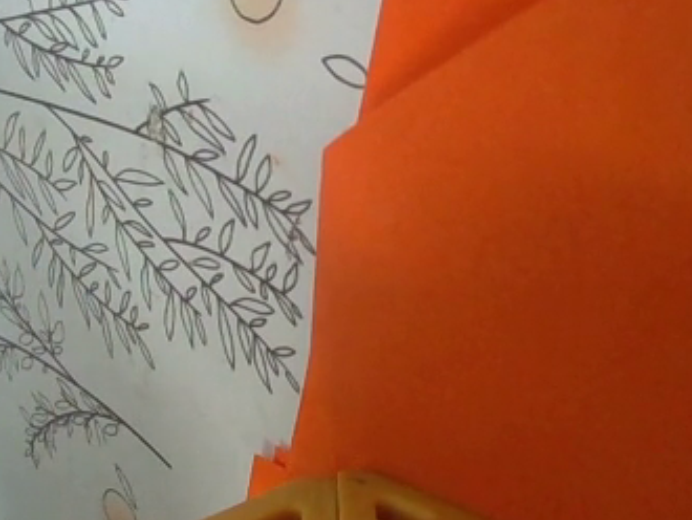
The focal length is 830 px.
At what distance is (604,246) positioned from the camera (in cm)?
6.5

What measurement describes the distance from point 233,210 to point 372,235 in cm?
2.2

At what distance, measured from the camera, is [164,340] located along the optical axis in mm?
113

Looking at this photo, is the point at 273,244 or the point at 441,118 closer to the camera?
the point at 441,118

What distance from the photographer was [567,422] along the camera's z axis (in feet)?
0.235

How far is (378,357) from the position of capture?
84 mm

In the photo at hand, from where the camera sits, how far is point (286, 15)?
84 mm

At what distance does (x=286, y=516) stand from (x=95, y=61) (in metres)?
0.062

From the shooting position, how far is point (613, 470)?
0.070 m

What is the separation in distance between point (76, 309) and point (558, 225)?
3.26 inches

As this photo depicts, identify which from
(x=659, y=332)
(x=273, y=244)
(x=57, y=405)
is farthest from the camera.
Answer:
(x=57, y=405)

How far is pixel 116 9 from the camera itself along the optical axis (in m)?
0.101

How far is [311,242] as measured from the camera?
0.090 metres

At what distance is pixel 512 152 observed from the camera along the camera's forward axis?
0.068 meters

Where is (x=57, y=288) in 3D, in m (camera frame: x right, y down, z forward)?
(-0.045, 0.004, 0.127)

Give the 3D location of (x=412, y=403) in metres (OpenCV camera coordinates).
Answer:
(0.007, 0.014, 0.083)

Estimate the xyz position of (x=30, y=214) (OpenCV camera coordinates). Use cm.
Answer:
(-4.9, -0.7, 12.7)

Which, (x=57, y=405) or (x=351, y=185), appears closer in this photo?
(x=351, y=185)

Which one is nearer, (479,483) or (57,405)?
(479,483)

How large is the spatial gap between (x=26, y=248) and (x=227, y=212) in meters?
0.050

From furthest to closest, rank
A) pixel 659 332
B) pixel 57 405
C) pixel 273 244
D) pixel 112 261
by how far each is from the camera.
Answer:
pixel 57 405 > pixel 112 261 > pixel 273 244 > pixel 659 332

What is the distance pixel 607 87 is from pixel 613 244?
0.040ft
